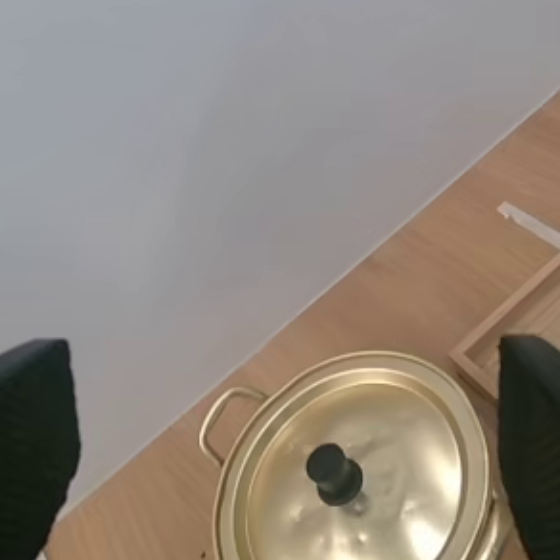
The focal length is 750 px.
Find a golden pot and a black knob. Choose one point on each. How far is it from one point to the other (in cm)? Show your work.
Golden pot: at (361, 520), depth ~ 40.1 cm
Black knob: at (336, 472), depth ~ 40.1 cm
Difference across the image ~ 3.0 cm
Depth difference = 40.1 - 40.1 = 0.0 cm
Total distance = sqrt(difference across the image**2 + depth difference**2) = sqrt(3.0**2 + 0.0**2) = 3.0 cm
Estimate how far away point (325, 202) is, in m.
0.596
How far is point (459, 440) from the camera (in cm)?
41.6
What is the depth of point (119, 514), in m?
0.555
